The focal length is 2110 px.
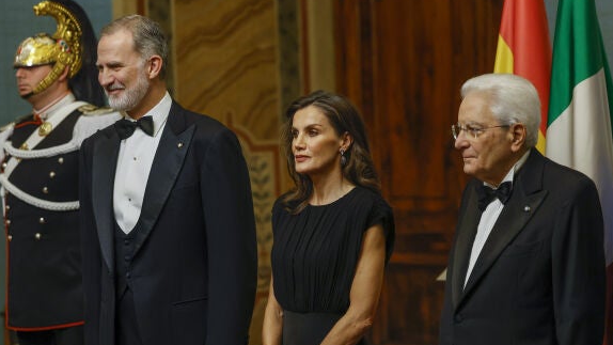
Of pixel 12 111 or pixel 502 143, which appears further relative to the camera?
pixel 12 111

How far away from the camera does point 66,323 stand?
8.28 metres

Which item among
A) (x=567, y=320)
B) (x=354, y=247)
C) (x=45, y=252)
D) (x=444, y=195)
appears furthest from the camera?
(x=444, y=195)

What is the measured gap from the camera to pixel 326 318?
5800mm

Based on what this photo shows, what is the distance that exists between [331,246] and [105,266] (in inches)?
25.0

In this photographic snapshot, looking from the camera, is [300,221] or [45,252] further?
[45,252]

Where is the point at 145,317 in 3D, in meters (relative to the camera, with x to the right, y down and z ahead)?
(-0.44, 0.39, 5.71)

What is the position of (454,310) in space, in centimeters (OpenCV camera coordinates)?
(36, 34, 520)

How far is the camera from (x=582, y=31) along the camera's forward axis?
6932 mm

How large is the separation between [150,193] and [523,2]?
202 centimetres

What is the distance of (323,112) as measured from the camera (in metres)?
5.99

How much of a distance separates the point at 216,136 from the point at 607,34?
318 cm

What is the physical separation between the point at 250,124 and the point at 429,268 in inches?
51.4

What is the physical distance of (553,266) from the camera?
4.88 metres

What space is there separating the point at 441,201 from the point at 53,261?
3112mm

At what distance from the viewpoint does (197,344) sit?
5.77 metres

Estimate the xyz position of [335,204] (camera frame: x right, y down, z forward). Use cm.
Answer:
(8, 9, 593)

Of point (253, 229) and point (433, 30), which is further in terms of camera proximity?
point (433, 30)

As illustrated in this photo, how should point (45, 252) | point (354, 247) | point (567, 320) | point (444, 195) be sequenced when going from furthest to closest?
1. point (444, 195)
2. point (45, 252)
3. point (354, 247)
4. point (567, 320)

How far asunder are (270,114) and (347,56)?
57cm

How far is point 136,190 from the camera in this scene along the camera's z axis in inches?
228

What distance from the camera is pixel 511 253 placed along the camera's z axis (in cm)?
500

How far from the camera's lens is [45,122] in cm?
859
